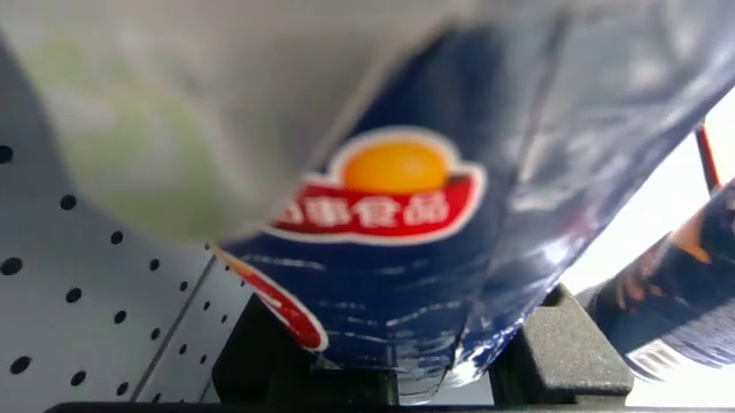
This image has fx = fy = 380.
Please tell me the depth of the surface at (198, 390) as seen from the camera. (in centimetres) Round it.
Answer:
23 centimetres.
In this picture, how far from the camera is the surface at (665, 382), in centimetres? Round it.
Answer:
19 centimetres.
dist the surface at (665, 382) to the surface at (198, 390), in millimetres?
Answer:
261 millimetres.
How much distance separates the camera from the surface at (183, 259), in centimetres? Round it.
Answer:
19 centimetres.
